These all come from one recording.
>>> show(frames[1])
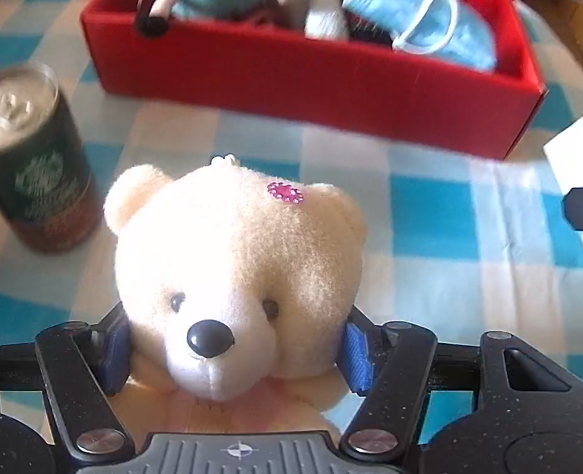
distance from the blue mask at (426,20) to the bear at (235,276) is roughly 19.9 cm
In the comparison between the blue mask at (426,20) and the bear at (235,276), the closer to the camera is the bear.
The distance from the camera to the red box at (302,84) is 26.0 cm.
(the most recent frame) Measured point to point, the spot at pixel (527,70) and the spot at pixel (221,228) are 23.0 cm apart.
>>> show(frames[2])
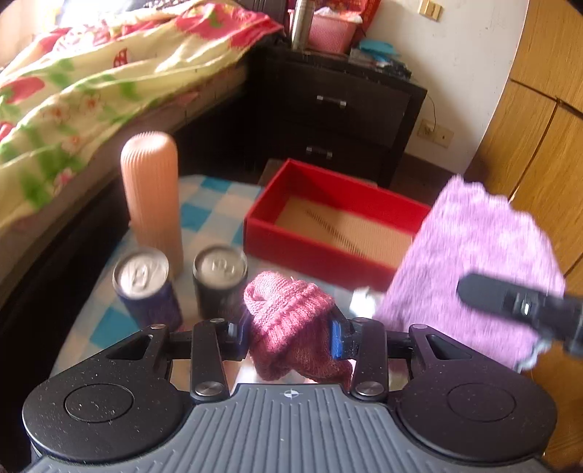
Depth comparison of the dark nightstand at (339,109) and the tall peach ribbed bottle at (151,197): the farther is the dark nightstand.
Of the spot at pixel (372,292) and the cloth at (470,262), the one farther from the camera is the spot at pixel (372,292).
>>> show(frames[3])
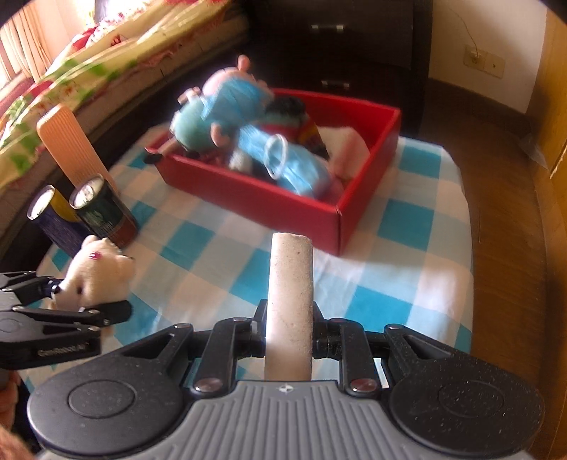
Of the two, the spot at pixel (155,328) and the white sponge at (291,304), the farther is the spot at pixel (155,328).
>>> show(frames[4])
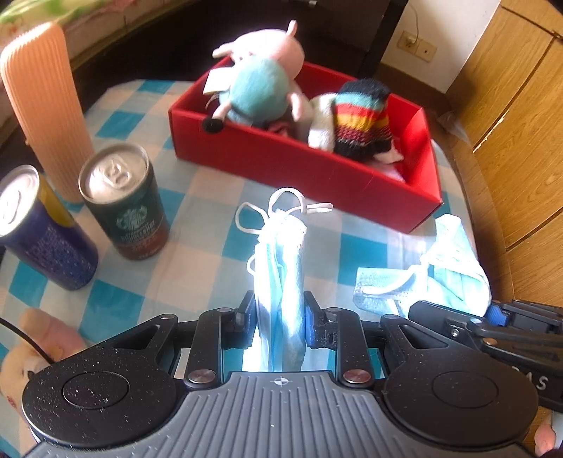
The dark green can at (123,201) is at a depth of 14.4 cm.
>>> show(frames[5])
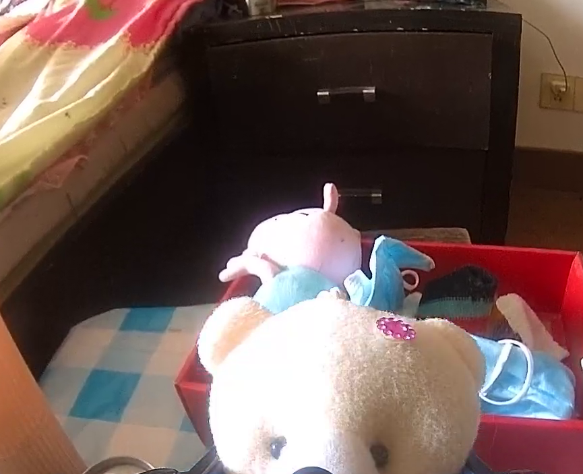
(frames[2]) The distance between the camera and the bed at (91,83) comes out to 28.4 cm.
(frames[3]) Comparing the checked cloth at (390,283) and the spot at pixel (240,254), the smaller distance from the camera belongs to the checked cloth at (390,283).
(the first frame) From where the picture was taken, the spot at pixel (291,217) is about 11.8 cm away.
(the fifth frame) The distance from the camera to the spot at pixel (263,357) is 12.2 cm.
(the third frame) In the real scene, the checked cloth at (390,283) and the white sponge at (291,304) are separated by 16.1 cm, point to point.
